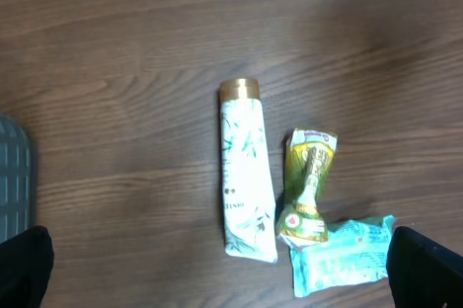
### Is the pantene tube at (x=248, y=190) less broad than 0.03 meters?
No.

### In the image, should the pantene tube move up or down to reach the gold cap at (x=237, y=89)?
Up.

